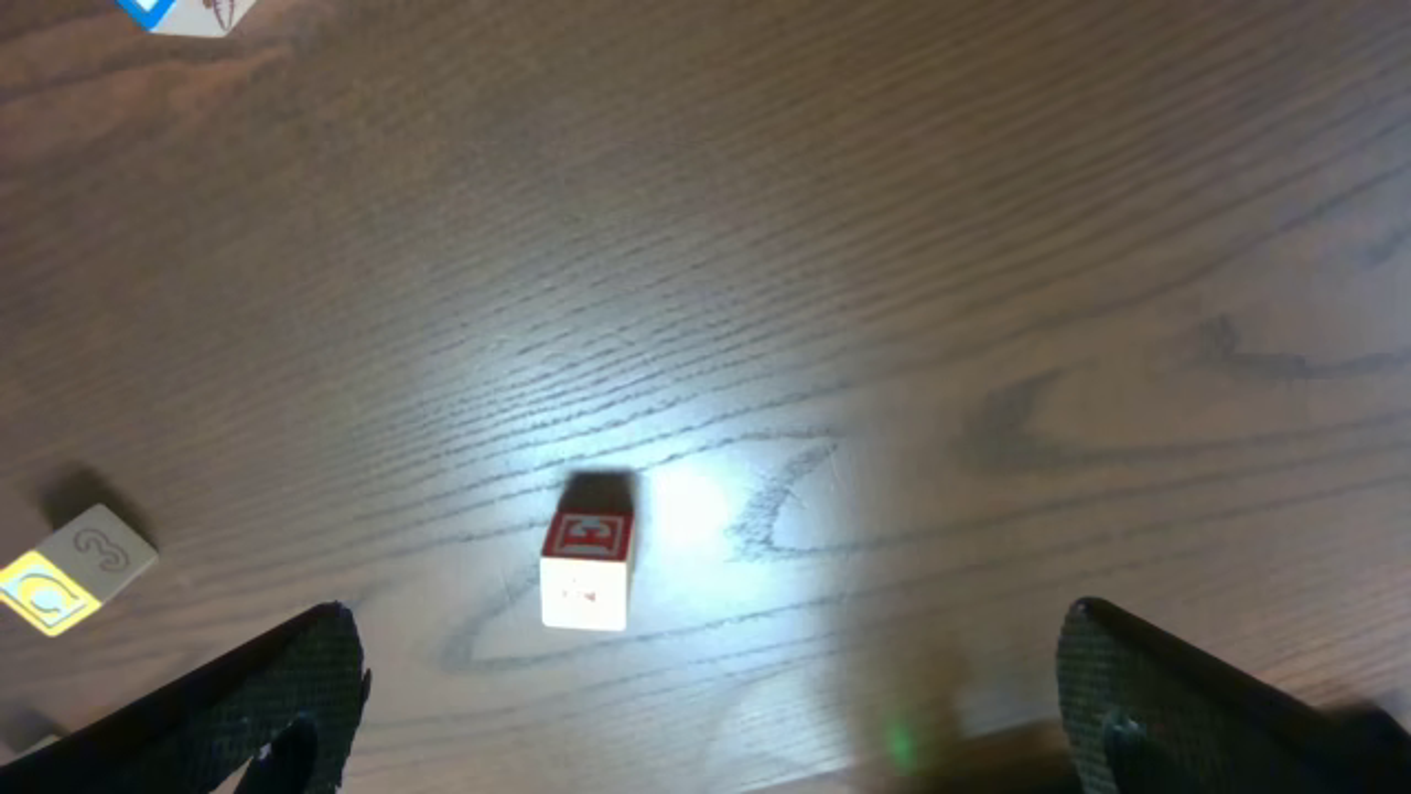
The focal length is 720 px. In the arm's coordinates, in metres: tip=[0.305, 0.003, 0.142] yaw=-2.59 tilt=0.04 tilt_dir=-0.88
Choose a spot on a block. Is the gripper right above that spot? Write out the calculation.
Block: at (67, 576)
Spot straight below the gripper: (704, 322)
Error right in the picture: about -0.225 m
Error up in the picture: about -0.087 m
Picture right, in the arm's axes = (cos(yaw), sin(yaw)) = (cos(-2.59), sin(-2.59)) = (-0.852, -0.524)
Picture up, in the arm's axes = (-sin(yaw), cos(yaw)) = (0.524, -0.852)
Move = error right * picture right + error up * picture up = -0.225 * (-0.852, -0.524) + (-0.087) * (0.524, -0.852) = (0.146, 0.192) m
New position = tip + move = (0.305, 0.003) + (0.146, 0.192) = (0.451, 0.195) m
Distance to move = sqrt(0.146^2 + 0.192^2) = 0.241 m
Lined up (within 0.02 m)? 0.241 >= 0.02, so no
